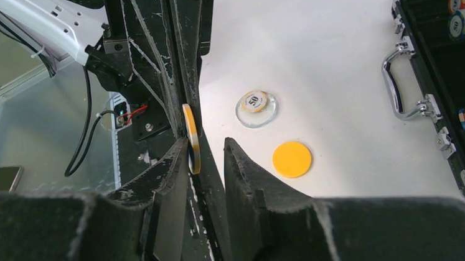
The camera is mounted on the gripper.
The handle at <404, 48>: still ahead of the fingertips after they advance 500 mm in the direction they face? No.
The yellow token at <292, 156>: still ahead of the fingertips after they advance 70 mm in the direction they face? Yes.
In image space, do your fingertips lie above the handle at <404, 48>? No.
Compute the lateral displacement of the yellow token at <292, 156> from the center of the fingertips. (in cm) Right 11.1 cm.
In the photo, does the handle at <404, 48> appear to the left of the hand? No.
